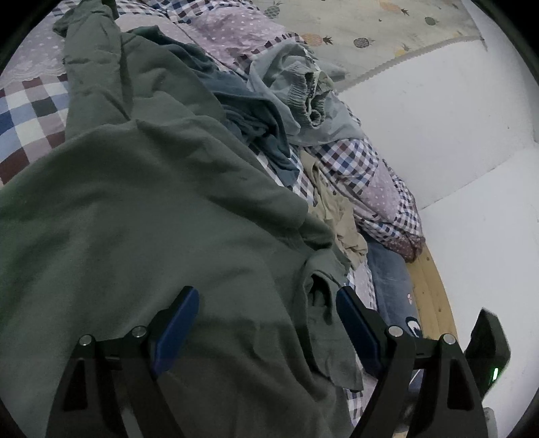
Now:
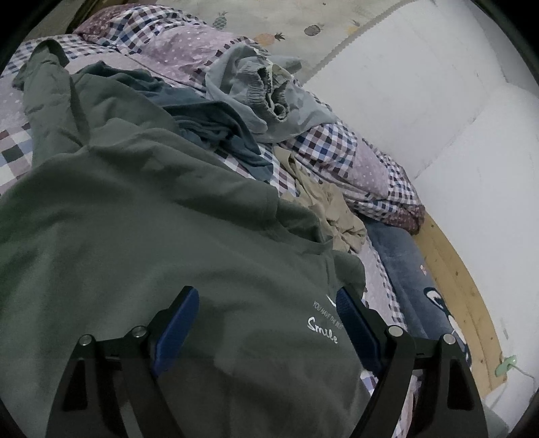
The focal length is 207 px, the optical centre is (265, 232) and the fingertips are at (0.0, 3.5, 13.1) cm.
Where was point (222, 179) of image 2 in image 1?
[263, 185]
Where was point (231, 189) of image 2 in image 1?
[269, 197]
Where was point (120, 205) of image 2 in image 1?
[159, 190]
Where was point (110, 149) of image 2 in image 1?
[161, 129]
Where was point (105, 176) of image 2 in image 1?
[150, 158]
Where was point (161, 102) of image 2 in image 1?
[211, 87]
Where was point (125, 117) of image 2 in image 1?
[172, 92]
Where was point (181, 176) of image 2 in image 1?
[225, 173]
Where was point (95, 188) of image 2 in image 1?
[138, 170]
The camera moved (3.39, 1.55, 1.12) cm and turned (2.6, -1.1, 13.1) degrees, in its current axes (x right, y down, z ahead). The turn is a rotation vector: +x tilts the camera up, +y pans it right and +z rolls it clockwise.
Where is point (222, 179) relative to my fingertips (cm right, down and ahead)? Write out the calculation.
Match in image 1: (263, 185)
Lens distortion: small
With the camera's turn undone = (263, 185) rotated by (-2.6, 1.1, -13.1) degrees = (258, 196)
Disparity in x = 258 - 222 = 36 px
Pixels from centre = 258 - 265 = -7 px
Depth = (focal length · move right - pixels from centre · move ahead) / disparity = (207 · 3.39 - (-7) · 1.12) / 36 = (701.73 - (-7.84)) / 36 = 709.57 / 36 = 19.7 cm
Right of the camera ≈ -4.3 cm
Down from the camera ≈ -5.3 cm
From the fingertips = (right, down, depth) - fingertips = (-4.3, -5.3, 19.7) - (0.0, 3.5, 13.1) = (-4.3, -8.8, 6.6) cm
Between the fingers? no
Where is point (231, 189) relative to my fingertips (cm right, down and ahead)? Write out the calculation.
Match in image 1: (269, 197)
Lens distortion: small
With the camera's turn undone = (269, 197) rotated by (-2.6, 1.1, -13.1) degrees = (266, 206)
Disparity in x = 266 - 231 = 35 px
Pixels from centre = 266 - 265 = 1 px
Depth = (focal length · move right - pixels from centre · move ahead) / disparity = (207 · 3.39 - 1 · 1.12) / 35 = (701.73 - 1.12) / 35 = 700.61 / 35 = 20.0 cm
Right of the camera ≈ -3.4 cm
Down from the camera ≈ -4.3 cm
From the fingertips = (right, down, depth) - fingertips = (-3.4, -4.3, 20.0) - (0.0, 3.5, 13.1) = (-3.4, -7.8, 6.9) cm
Between the fingers? no
